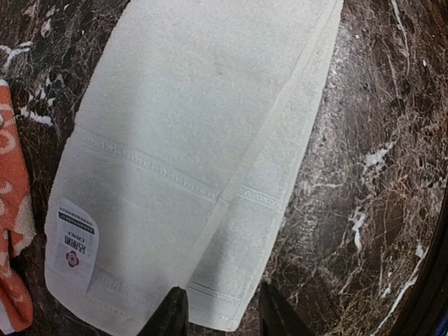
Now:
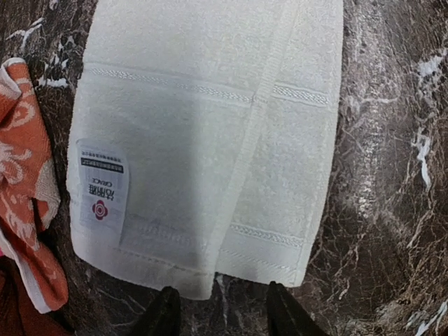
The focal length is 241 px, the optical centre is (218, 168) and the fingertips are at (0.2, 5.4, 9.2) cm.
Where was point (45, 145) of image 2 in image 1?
[25, 179]
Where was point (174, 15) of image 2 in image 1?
[166, 101]
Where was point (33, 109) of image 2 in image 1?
[14, 141]
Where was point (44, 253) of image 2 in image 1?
[15, 279]
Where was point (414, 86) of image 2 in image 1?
[359, 174]
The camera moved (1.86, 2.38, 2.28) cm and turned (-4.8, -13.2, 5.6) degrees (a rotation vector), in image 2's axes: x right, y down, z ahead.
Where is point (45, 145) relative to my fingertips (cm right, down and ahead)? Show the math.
Same point in image 1: (25, 179)
Lens distortion: too large to triangulate
Depth by eye: about 13.9 cm
Right of the camera: about -12.2 cm
Down from the camera: about -1.7 cm
From the fingertips = (right, down, depth) - fingertips = (-12.2, -1.7, 13.9) - (0.2, 5.4, 9.2) = (-12.4, -7.1, 4.7) cm
Between the fingers? no
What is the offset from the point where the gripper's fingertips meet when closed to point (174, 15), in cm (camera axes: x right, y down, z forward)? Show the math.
Same point in image 1: (166, 101)
Lens distortion: too large to triangulate
Depth by eye: about 9.9 cm
Right of the camera: about -2.1 cm
Down from the camera: about -7.5 cm
From the fingertips = (right, down, depth) - fingertips = (-2.1, -7.5, 9.9) - (0.2, 5.4, 9.2) = (-2.3, -12.9, 0.7) cm
Between the fingers? no
